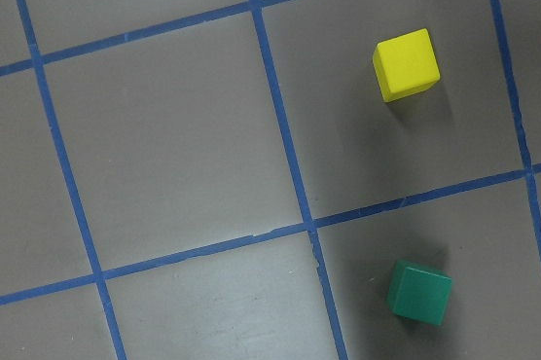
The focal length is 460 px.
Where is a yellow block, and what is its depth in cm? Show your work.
Pixel: (403, 59)
Endpoints: (397, 36), (414, 92)
Size in the image = √((414 − 397)² + (92 − 36)²) = 59 px
Real size ≈ 5.4 cm
Depth = focal length × real size / size in the image = 460 × 5.4 / 59 = 42.1 cm
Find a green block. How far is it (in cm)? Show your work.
Pixel: (418, 295)
Endpoints: (411, 319), (425, 267)
Size in the image = √((425 − 411)² + (319 − 267)²) = 54 px
Real size ≈ 5.3 cm
Depth = focal length × real size / size in the image = 460 × 5.3 / 54 = 45.1 cm
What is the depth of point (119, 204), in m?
0.489
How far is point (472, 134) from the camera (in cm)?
47.8
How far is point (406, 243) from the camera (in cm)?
49.4
